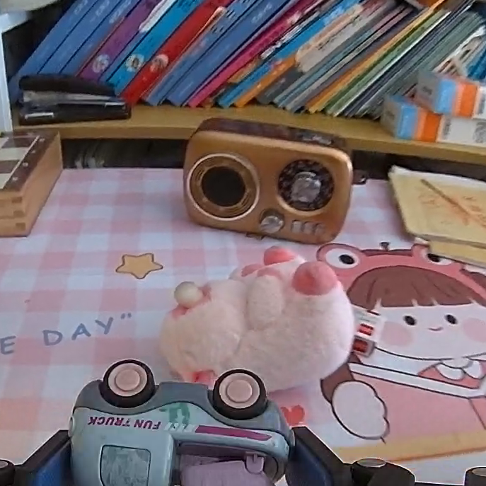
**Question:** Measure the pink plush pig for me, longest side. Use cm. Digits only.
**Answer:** 10.2

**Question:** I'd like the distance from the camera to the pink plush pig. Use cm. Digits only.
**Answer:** 26.9

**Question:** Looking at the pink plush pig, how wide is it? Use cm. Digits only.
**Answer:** 7.0

